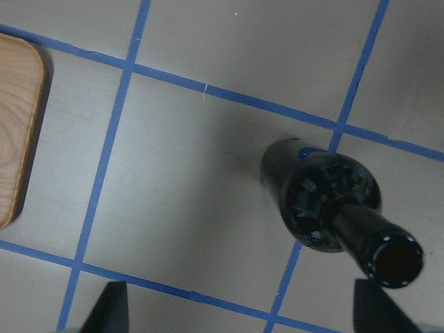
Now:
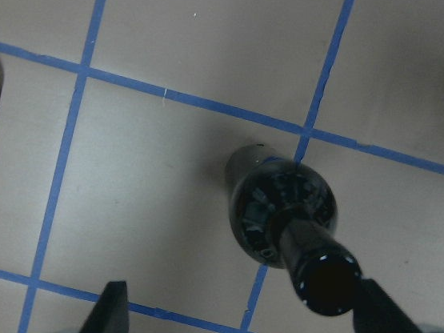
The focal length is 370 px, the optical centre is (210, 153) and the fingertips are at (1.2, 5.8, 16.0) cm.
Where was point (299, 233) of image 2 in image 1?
[358, 219]
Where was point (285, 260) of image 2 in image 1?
[345, 243]
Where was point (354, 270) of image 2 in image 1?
[415, 248]
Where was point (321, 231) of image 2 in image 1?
[378, 216]
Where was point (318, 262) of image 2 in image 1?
[383, 242]
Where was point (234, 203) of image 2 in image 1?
[286, 192]
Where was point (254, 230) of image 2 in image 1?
[305, 217]
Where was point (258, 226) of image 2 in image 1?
[308, 213]
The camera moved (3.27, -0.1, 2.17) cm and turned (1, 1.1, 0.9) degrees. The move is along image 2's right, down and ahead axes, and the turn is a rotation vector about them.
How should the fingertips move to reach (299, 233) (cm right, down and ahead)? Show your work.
In image 1: (358, 219)
Lens distortion: small
With the camera's turn undone = (358, 219) rotated by (-1, -1.1, -0.9) degrees = (351, 223)
Disparity in x = 351 - 299 = 52 px
Pixels from centre = 351 - 210 = 141 px
Depth = (focal length · move right - pixels from centre · move ahead) / disparity = (370 · 3.27 - 141 · 2.17) / 52 = (1209.9 - 305.97) / 52 = 903.93 / 52 = 17.4 cm
Right of the camera = (x - centre x) · depth / focal length = (299 - 210) · 17.4 / 370 = 4.2 cm
Down from the camera = (y - centre y) · depth / focal length = (233 - 153) · 17.4 / 370 = 3.8 cm
Offset = (right, down, depth) - fingertips = (4.2, 3.8, 17.4) - (1.2, 5.8, 16.0) = (3.0, -2.0, 1.4) cm
Between the fingers? no
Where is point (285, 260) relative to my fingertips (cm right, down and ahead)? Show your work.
In image 1: (345, 243)
Lens distortion: small
With the camera's turn undone = (345, 243) rotated by (-1, -1.1, -0.9) degrees = (339, 247)
Disparity in x = 339 - 285 = 54 px
Pixels from centre = 339 - 210 = 129 px
Depth = (focal length · move right - pixels from centre · move ahead) / disparity = (370 · 3.27 - 129 · 2.17) / 54 = (1209.9 - 279.93) / 54 = 929.97 / 54 = 17.2 cm
Right of the camera = (x - centre x) · depth / focal length = (285 - 210) · 17.2 / 370 = 3.5 cm
Down from the camera = (y - centre y) · depth / focal length = (260 - 153) · 17.2 / 370 = 5.0 cm
Offset = (right, down, depth) - fingertips = (3.5, 5.0, 17.2) - (1.2, 5.8, 16.0) = (2.3, -0.8, 1.2) cm
Between the fingers? maybe
